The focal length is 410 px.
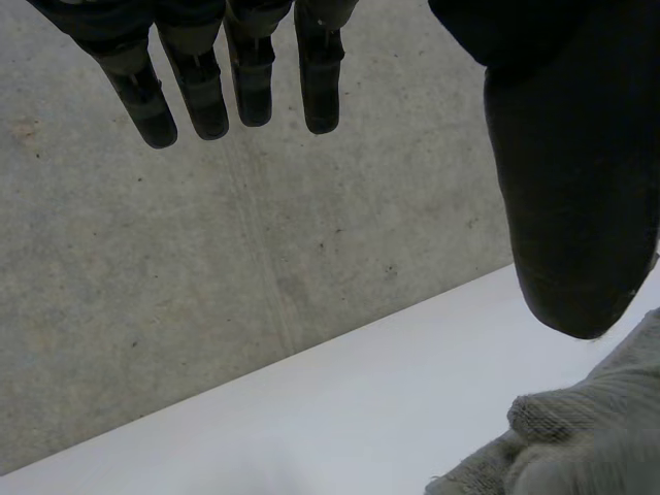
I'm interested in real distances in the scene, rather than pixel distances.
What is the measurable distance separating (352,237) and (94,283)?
1.285 feet

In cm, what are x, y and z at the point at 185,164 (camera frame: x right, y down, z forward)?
(-21.4, -12.7, 59.1)

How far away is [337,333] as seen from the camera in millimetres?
677

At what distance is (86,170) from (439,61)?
2.107 feet

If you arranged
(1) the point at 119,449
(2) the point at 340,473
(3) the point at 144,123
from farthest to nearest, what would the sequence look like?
(1) the point at 119,449 → (2) the point at 340,473 → (3) the point at 144,123

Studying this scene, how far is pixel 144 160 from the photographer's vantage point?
1.868ft

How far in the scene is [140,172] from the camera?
56.7 centimetres

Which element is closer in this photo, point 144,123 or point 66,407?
point 144,123

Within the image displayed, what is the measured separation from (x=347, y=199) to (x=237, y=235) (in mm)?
196

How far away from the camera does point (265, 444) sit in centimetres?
39.8

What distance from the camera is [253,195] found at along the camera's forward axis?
62.9 centimetres

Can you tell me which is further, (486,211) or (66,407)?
(486,211)

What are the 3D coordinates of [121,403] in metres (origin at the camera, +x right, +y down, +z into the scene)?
(-0.288, 0.210, 0.550)

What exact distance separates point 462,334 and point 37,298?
1.817 ft

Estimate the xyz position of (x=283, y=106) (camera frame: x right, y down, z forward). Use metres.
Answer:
(-0.077, -0.233, 0.651)

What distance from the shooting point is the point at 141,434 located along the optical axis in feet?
1.65

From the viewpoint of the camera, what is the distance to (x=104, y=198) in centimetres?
54.9

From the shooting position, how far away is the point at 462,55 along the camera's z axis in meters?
0.80

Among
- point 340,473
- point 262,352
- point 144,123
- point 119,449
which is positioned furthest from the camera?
point 262,352

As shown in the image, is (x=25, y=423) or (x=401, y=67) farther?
(x=401, y=67)

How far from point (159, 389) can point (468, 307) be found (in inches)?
18.72

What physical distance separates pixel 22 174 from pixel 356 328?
1.726ft

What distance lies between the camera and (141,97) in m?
0.13
